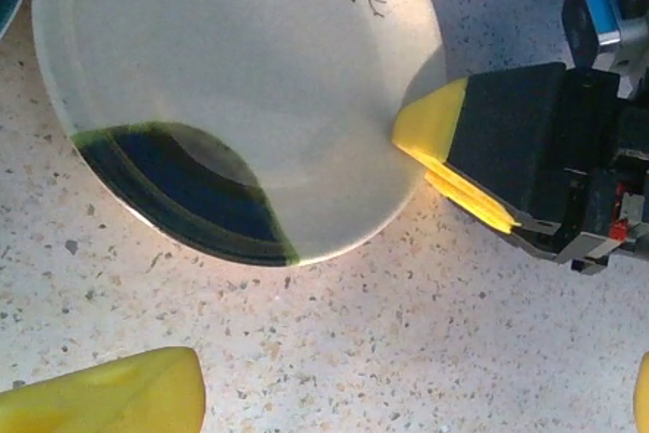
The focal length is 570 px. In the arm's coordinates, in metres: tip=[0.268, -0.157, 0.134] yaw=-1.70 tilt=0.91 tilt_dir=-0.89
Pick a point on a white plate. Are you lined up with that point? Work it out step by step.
White plate: pixel (238, 37)
Going straight down, the gripper lands at: (172, 315)
Error right in the picture ≈ 0.018 m
Error up in the picture ≈ 0.098 m
Picture right, in the arm's axes = (cos(yaw), sin(yaw)) = (cos(-1.70), sin(-1.70)) = (-0.129, -0.992)
Picture up, in the arm's axes = (-sin(yaw), cos(yaw)) = (0.992, -0.129)
Move = error right × picture right + error up × picture up = 0.018 × (-0.129, -0.992) + 0.098 × (0.992, -0.129) = (0.095, -0.030) m
Goal = tip + move = (0.268, -0.157) + (0.095, -0.030) = (0.363, -0.187) m
Distance to move = √(0.095² + (-0.030)²) = 0.100 m
Lined up (within 0.02 m)? 0.100 ≥ 0.02, so no
